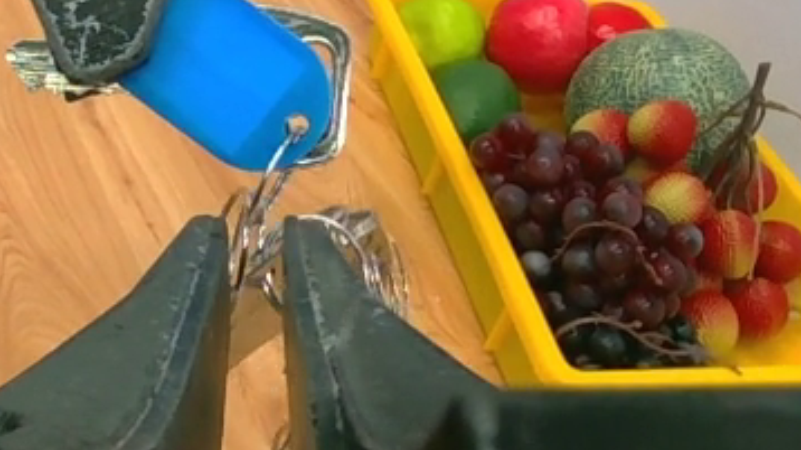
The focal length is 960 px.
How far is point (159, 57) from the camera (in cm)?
14.5
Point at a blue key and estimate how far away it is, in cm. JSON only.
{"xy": [231, 75], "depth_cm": 14.4}
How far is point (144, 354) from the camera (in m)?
0.09
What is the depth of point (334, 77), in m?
0.15
